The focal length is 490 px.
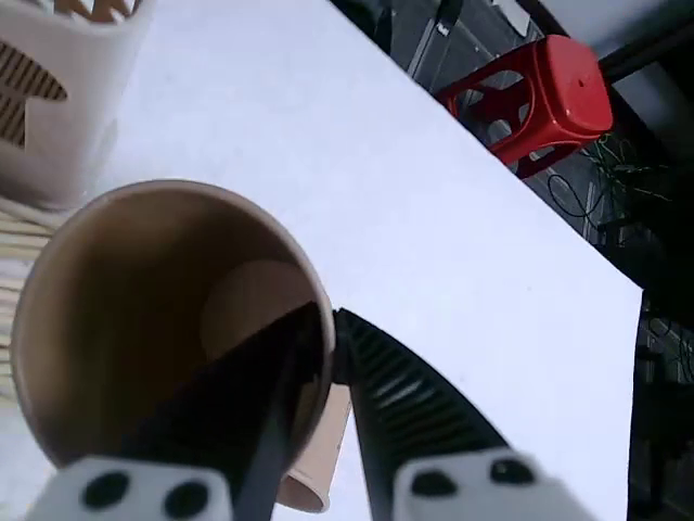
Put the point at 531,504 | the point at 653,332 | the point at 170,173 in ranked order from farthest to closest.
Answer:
the point at 653,332 → the point at 170,173 → the point at 531,504

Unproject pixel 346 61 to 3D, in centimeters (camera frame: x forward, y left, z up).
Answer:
(40.2, 0.8, 16.4)

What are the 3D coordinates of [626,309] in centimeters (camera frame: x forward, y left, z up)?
(54.7, -30.1, -5.5)

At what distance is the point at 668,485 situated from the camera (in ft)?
4.75

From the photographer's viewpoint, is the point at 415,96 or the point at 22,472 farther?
the point at 415,96

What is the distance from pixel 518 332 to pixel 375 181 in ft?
0.63

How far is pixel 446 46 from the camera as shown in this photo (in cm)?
155.7

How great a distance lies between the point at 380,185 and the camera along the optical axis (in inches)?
15.45

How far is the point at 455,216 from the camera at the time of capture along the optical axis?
17.03 inches

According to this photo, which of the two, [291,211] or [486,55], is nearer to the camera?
[291,211]

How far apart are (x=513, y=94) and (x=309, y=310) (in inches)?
57.20

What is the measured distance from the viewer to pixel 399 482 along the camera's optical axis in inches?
3.07

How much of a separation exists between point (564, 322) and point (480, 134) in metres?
1.15

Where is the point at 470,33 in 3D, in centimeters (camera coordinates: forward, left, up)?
(164.7, -38.2, 76.4)

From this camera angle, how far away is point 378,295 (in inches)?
14.45

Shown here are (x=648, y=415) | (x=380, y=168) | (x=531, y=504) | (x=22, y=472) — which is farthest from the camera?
(x=648, y=415)

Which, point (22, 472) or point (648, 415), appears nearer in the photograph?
point (22, 472)

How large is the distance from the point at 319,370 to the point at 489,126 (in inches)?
61.48

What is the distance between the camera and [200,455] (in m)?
0.08

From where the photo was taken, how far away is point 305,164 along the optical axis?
0.36 m

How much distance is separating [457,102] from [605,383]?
1175 mm

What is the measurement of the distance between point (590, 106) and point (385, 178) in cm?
106.0

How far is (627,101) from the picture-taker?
192.8 centimetres
